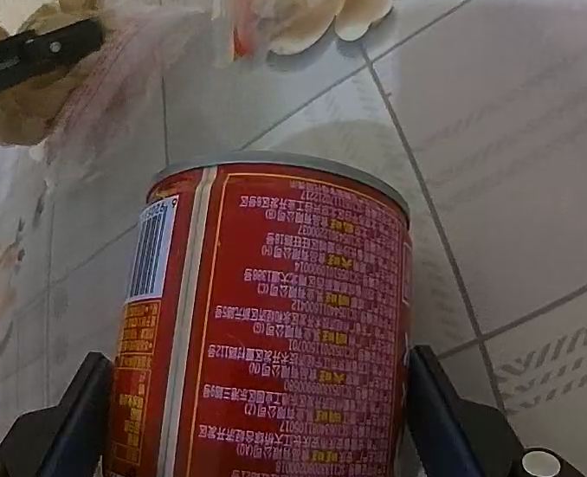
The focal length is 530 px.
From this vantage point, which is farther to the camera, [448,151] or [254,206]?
[448,151]

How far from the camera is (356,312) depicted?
99 mm

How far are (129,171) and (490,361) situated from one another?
0.198 meters

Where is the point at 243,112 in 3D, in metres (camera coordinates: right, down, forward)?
(-0.020, -0.052, 0.216)

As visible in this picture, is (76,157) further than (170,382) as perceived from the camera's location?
Yes

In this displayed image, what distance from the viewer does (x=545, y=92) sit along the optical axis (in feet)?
0.450

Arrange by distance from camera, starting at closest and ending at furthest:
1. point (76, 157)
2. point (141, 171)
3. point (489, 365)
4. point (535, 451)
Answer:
point (535, 451), point (489, 365), point (141, 171), point (76, 157)

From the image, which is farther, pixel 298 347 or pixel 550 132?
pixel 550 132

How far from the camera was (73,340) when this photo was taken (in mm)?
242

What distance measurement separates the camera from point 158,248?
10.2cm

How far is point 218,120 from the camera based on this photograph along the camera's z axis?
0.734 feet

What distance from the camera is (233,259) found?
95 mm

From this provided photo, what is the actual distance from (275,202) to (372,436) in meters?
0.048

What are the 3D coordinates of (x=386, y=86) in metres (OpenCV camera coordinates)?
(0.032, -0.051, 0.174)

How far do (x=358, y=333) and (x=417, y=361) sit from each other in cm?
2.1

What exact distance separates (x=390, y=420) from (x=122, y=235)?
0.582 ft

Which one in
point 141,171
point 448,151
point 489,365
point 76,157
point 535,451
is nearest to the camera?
point 535,451

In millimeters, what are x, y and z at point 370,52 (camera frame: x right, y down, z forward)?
(29, -67, 183)

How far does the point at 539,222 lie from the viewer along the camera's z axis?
128mm

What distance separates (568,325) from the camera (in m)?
0.116

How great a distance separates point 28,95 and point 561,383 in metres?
0.257

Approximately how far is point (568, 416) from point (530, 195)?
58 millimetres

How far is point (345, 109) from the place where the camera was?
18.2cm
